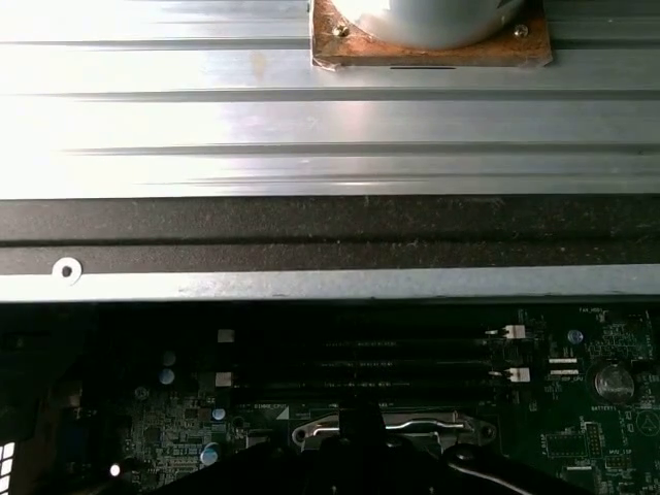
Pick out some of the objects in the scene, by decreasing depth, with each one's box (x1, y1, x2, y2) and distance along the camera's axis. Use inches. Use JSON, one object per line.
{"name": "black RAM slot", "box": [237, 322, 503, 344], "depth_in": 8.4}
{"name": "black RAM slot", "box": [232, 340, 492, 364], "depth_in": 8.4}
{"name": "black RAM slot", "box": [235, 362, 492, 384], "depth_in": 8.3}
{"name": "green computer motherboard", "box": [118, 305, 660, 495], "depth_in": 8.2}
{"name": "metal washer", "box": [52, 257, 82, 286], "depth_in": 2.8}

